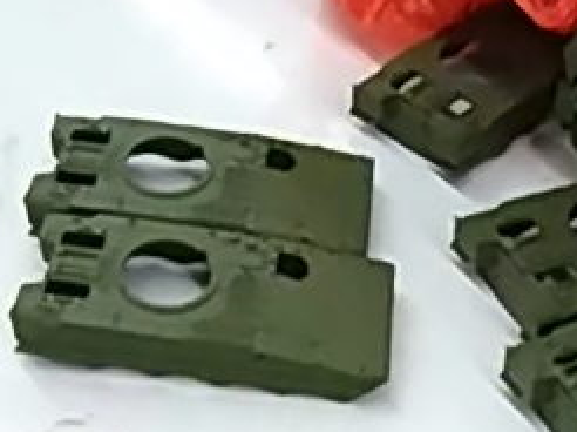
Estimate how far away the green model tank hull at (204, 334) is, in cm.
37.7
